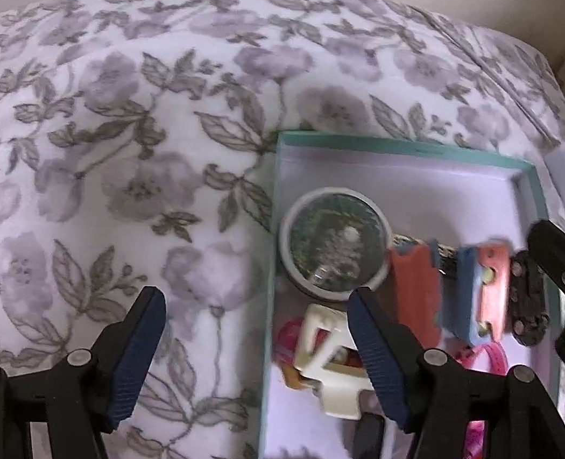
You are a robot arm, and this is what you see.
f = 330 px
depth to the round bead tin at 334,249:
19 centimeters
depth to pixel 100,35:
28 centimeters
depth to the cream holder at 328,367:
15 centimeters
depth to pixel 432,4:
34 centimeters
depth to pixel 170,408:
18 centimeters
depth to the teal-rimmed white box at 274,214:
20 centimeters
